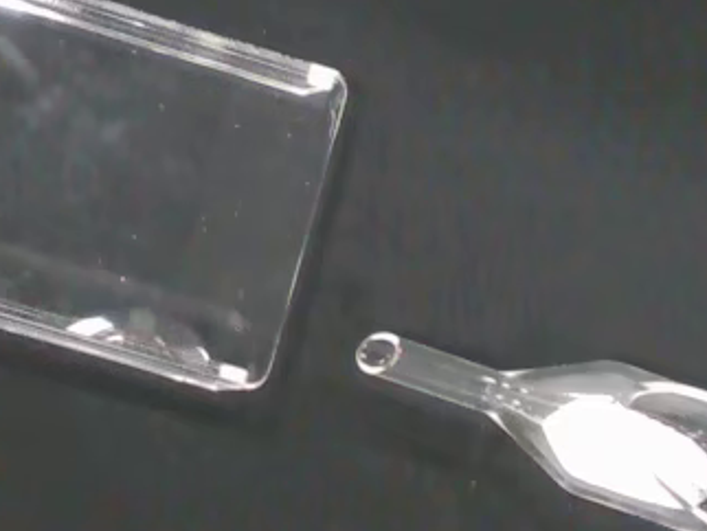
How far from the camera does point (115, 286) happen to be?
1.124 ft

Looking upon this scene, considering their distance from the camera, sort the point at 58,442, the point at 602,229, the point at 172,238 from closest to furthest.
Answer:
the point at 58,442 → the point at 172,238 → the point at 602,229

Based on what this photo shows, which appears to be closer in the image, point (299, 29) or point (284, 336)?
point (284, 336)

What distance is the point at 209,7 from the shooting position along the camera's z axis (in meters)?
0.380

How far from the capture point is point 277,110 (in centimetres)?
37.0

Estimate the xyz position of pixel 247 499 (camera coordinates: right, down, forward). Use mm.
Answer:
(-26, 58, 329)

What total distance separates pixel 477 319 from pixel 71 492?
0.380ft

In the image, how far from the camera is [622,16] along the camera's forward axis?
1.327ft

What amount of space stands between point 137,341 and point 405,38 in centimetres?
12.0

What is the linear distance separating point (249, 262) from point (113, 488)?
7.0cm

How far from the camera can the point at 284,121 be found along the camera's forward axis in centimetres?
37.0

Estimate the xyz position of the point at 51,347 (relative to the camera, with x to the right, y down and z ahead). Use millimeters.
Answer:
(-76, 21, 334)

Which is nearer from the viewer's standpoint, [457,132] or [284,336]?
[284,336]

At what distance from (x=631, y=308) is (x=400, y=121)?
0.268 ft

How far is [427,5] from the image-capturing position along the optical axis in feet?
1.291

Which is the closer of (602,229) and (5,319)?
(5,319)

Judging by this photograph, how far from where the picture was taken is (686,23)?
1.337 feet

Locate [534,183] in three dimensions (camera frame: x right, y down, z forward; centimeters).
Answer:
(5.0, -2.3, 37.8)

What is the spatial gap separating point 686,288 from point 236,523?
0.141m

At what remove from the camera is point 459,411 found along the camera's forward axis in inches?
13.72

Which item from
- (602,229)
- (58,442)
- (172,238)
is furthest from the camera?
(602,229)

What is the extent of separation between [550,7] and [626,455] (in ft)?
0.450

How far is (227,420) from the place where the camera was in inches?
13.23
